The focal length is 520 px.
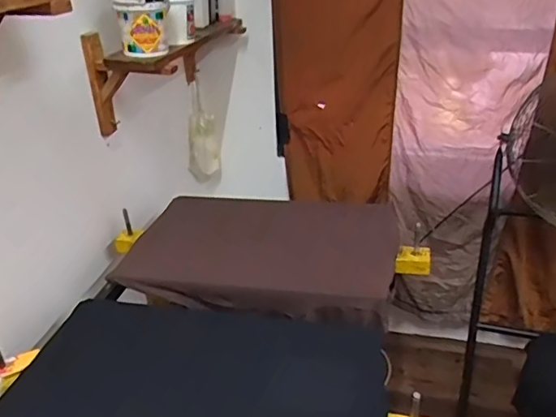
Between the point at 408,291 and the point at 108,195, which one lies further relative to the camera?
the point at 408,291

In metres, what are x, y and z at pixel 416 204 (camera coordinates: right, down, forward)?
(0.477, -0.013, 1.797)

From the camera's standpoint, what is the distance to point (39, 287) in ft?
3.774

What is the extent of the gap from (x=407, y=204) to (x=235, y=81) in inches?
28.90

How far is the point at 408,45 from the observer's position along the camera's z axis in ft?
5.132

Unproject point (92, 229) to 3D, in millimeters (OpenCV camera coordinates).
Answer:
(-475, 55, 1342)

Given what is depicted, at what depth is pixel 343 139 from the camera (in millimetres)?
1762

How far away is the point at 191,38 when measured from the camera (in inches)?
52.76

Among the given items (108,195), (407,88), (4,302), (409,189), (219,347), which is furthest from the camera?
(409,189)

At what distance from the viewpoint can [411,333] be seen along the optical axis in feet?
7.073

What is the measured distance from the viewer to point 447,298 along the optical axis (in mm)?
1954

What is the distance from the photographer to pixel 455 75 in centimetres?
161.4

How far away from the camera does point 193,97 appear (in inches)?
72.85

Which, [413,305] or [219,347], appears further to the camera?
[413,305]

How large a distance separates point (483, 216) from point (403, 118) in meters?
0.434

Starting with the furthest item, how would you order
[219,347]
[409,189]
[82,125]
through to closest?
1. [409,189]
2. [82,125]
3. [219,347]

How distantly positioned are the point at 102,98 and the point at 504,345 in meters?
1.742

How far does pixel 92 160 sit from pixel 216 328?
64.9 centimetres

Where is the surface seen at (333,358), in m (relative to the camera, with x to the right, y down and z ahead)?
(0.103, 0.279, 0.976)

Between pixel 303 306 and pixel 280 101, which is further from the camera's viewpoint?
pixel 280 101

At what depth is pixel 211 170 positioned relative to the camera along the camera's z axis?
1935mm

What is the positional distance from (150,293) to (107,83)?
526 millimetres

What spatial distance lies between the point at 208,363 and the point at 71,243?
556mm
